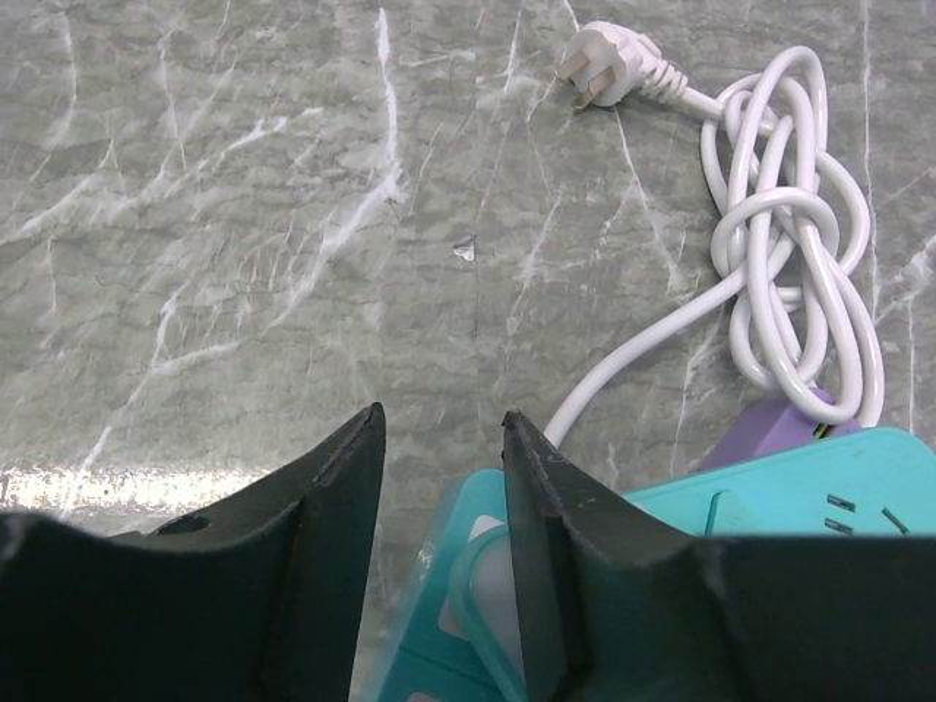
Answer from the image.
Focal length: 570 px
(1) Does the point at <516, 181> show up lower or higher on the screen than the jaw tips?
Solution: Higher.
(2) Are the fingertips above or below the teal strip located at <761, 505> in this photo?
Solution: Above.
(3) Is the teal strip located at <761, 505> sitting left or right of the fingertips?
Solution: Right.
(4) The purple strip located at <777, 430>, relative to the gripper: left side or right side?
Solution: Right.
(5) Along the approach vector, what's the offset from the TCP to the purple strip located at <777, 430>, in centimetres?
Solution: 2.7 centimeters.
